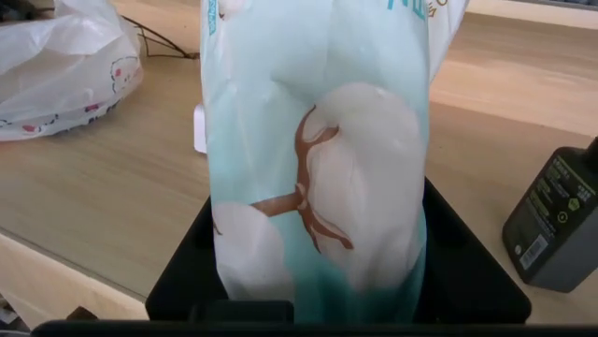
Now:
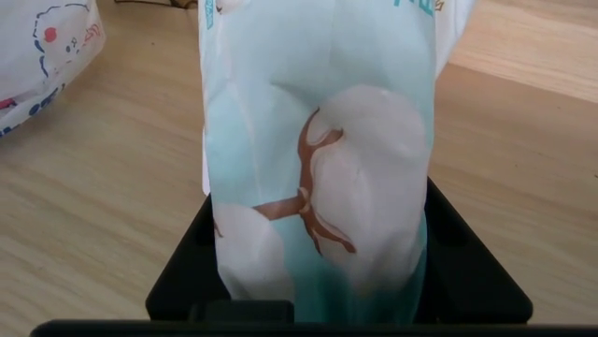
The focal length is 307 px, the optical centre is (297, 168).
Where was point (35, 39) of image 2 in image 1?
[111, 75]
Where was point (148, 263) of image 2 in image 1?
[167, 172]
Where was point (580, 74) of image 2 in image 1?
[456, 88]
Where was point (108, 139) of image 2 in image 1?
[146, 125]
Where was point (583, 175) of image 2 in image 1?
[438, 143]
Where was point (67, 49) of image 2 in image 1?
[125, 80]
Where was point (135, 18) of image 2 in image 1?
[160, 67]
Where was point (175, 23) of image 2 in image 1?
[185, 69]
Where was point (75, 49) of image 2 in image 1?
[128, 80]
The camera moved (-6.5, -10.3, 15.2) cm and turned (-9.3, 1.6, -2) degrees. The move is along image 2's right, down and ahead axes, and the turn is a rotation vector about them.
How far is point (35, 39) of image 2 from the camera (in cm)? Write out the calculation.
In image 1: (111, 75)
Lens distortion: small
With the camera's turn undone = (111, 75) rotated by (9.3, -1.6, 2) degrees = (90, 8)
Shift in x = 90 − 35 = 55 px
Pixels from centre = 90 − 297 = -207 px
Depth = (focal length × move right − pixels from centre × move ahead) ÷ shift = (307 × (-6.5) − (-207) × 15.2) ÷ 55 = (-1995.5 − (-3146.4)) ÷ 55 = 1150.9 ÷ 55 = 20.9 cm
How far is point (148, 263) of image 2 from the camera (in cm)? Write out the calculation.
In image 1: (167, 172)
Lens distortion: small
With the camera's turn undone = (167, 172) rotated by (9.3, -1.6, 2) degrees = (156, 117)
Shift in y = 117 − 263 = -146 px
Pixels from centre = 117 − 168 = -51 px
Depth = (focal length × move down − pixels from centre × move ahead) ÷ shift = (307 × (-10.3) − (-51) × 15.2) ÷ (-146) = (-3162.1 − (-775.2)) ÷ (-146) = -2386.9 ÷ (-146) = 16.3 cm
